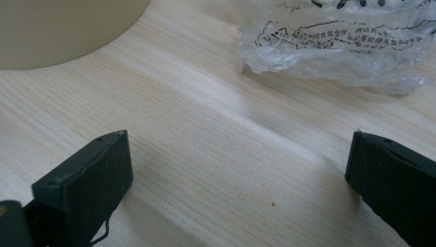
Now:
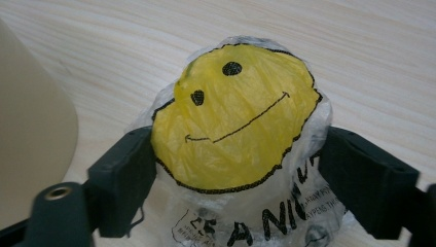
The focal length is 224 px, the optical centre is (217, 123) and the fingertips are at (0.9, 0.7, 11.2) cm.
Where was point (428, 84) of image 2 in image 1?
out of view
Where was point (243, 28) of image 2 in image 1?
out of view
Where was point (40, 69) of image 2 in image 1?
out of view
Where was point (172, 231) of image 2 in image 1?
[258, 37]
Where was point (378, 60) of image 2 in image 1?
out of view
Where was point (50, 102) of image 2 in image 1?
out of view
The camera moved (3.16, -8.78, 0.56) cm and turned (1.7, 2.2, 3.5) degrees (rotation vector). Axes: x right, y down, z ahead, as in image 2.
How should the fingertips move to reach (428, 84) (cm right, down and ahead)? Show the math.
Match in image 1: out of view, so can't triangulate
Estimated depth ≈ 17.5 cm
Right of the camera = (x - centre x) × depth / focal length = (428 - 217) × 17.5 / 224 = 16.5 cm
Down from the camera = (y - centre y) × depth / focal length = (84 - 123) × 17.5 / 224 = -3.0 cm
Offset = (right, down, depth) - fingertips = (16.5, -3.0, 17.5) - (0.9, 0.7, 11.2) = (15.6, -3.7, 6.3) cm
Is that point where the fingertips would close? no
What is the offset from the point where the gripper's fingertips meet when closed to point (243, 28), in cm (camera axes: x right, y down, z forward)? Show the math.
Match in image 1: out of view, so can't triangulate
Estimated depth ≈ 20.6 cm
Right of the camera = (x - centre x) × depth / focal length = (243 - 217) × 20.6 / 224 = 2.4 cm
Down from the camera = (y - centre y) × depth / focal length = (28 - 123) × 20.6 / 224 = -8.7 cm
Offset = (right, down, depth) - fingertips = (2.4, -8.7, 20.6) - (0.9, 0.7, 11.2) = (1.5, -9.4, 9.4) cm
Is that point where the fingertips would close? no
